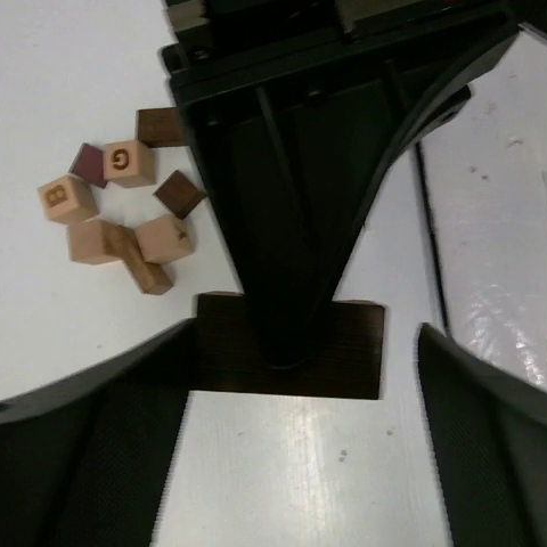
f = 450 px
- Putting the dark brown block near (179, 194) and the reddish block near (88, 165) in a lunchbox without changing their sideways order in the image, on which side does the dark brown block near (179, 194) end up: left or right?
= right
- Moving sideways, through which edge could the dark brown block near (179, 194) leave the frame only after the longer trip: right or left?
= right
